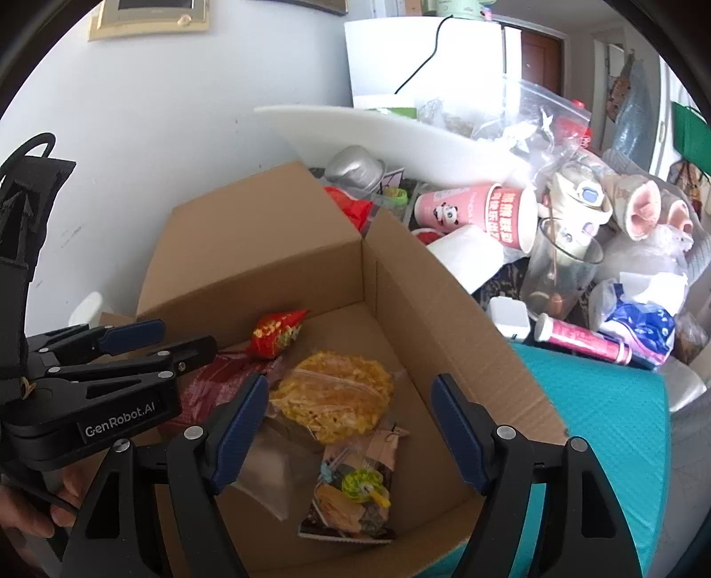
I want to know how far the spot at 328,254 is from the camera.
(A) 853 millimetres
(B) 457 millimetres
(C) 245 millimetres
C
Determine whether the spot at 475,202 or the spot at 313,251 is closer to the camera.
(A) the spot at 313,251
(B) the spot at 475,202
A
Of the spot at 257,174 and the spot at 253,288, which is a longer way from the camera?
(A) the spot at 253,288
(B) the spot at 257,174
B
